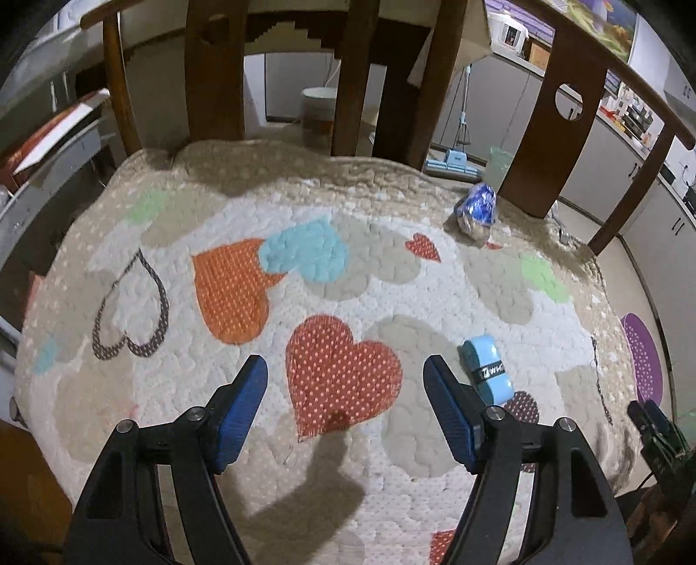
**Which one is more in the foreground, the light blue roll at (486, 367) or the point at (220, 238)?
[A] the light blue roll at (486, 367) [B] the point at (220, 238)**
[A]

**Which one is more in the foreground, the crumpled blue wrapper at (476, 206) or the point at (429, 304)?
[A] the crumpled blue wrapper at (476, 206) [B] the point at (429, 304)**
[B]

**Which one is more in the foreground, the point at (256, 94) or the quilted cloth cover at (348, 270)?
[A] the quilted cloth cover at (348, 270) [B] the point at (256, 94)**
[A]

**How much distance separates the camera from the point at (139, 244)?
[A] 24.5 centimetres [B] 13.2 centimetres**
[A]

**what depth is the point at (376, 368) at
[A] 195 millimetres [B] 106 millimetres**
[A]

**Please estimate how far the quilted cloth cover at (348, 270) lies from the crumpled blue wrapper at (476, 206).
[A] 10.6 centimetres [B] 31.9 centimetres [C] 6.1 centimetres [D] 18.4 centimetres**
[D]

